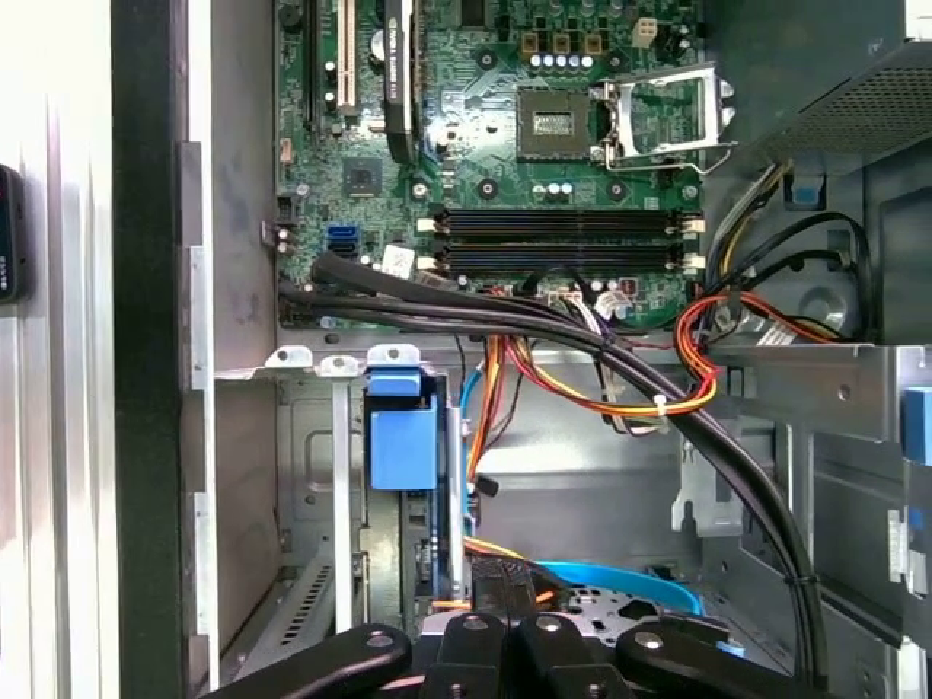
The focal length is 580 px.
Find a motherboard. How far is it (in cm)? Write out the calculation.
Location: (444, 124)
Endpoints: (278, 156), (682, 163)
Apparent size = sqrt((682 - 278)**2 + (163 - 156)**2) = 404 px
Actual size ~ 23.1 cm
Distance from the camera = focal length * actual size / apparent size = 580 * 23.1 / 404 = 33.2 cm
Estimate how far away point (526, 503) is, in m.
0.350
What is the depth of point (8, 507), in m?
0.336
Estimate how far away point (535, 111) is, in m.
0.330
